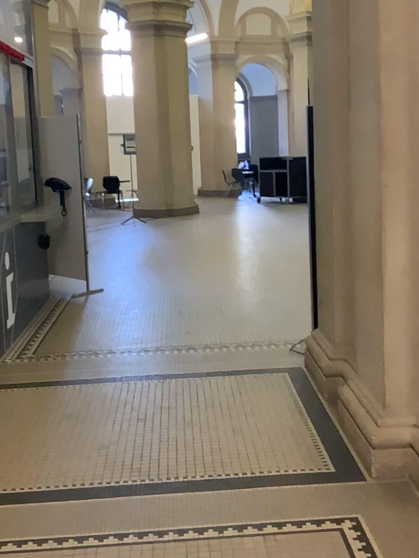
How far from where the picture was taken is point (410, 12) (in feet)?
10.6

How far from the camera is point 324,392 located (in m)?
4.46

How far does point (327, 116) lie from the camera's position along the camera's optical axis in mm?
4507

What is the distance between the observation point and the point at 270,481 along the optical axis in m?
3.55

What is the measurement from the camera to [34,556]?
3.00 m

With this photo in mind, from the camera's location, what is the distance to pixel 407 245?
11.1ft

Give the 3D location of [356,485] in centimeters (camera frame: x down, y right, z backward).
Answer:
(92, 66, -349)

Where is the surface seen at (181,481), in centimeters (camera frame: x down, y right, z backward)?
(93, -13, -358)

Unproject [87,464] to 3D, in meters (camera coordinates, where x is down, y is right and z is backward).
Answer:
(0.90, -0.60, -3.81)

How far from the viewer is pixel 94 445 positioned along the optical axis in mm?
4014

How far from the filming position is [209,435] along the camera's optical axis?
4.11m

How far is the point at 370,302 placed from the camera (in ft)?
12.5
